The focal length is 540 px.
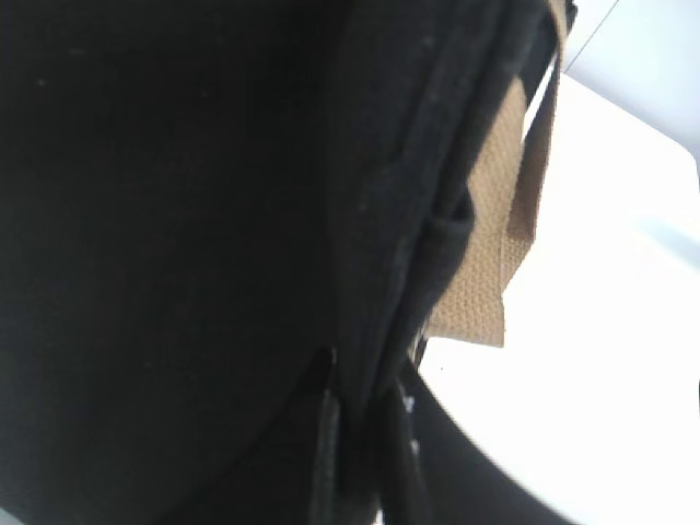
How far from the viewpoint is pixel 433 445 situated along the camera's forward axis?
0.080 metres

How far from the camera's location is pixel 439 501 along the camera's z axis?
0.066 meters

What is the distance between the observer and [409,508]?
6.5 centimetres

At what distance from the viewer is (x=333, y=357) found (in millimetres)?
110

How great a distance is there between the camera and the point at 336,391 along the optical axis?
98 mm

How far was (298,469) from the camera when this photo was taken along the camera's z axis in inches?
2.88

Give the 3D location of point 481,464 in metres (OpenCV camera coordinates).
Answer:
(0.018, 0.030, 0.076)

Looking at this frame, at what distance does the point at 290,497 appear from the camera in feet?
0.219

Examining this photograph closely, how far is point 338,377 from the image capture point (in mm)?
102

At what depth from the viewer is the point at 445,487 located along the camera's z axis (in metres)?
0.069

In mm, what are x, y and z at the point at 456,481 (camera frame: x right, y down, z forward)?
(14, 31, 71)
